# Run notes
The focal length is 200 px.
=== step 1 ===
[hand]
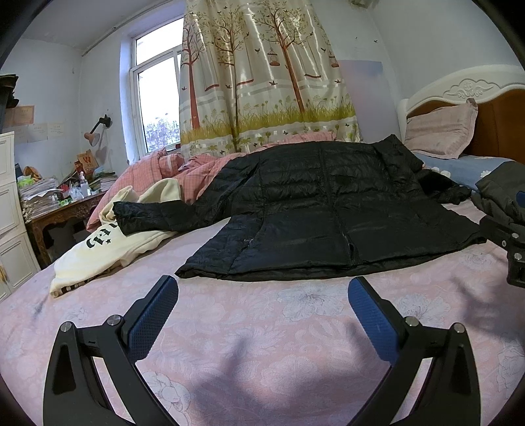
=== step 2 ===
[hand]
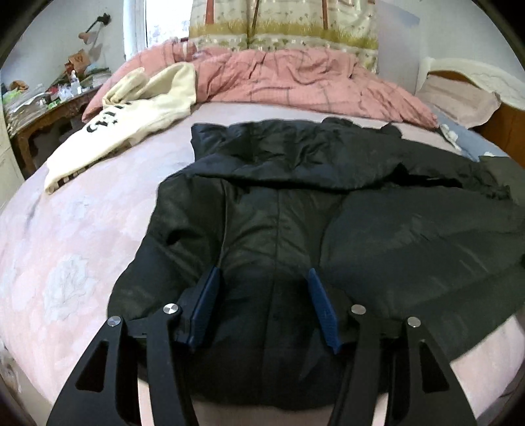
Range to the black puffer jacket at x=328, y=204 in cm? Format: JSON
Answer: {"answer_cm": 14.6}
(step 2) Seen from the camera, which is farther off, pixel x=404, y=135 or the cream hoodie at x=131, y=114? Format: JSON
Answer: {"answer": "pixel x=404, y=135"}
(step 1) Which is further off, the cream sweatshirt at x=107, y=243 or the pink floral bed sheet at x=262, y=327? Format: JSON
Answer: {"answer": "cream sweatshirt"}
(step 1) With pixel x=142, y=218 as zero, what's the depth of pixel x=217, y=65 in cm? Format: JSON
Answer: {"answer_cm": 48.4}
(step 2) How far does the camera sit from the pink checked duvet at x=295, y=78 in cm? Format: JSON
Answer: {"answer_cm": 57.6}
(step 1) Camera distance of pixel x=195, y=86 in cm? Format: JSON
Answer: {"answer_cm": 96.4}
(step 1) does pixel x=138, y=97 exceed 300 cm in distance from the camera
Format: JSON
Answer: {"answer": false}
